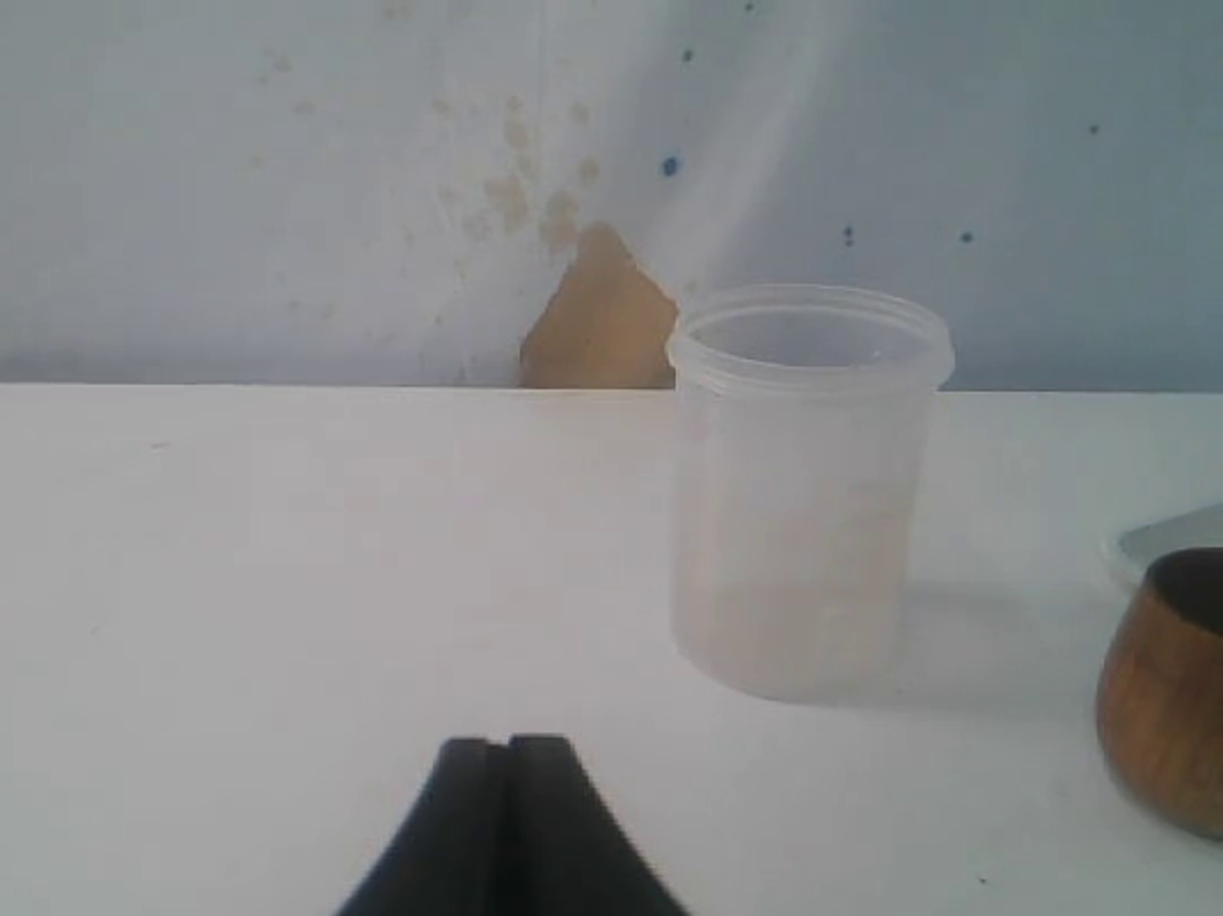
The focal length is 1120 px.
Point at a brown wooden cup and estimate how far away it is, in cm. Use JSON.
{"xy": [1166, 688], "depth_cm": 36.2}
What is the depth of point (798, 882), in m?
0.364
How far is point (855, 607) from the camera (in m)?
0.431
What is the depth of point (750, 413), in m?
0.390
